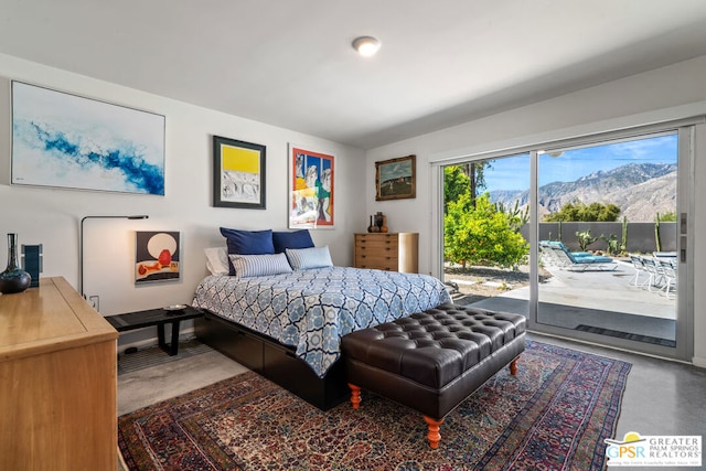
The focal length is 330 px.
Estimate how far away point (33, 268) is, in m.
2.027
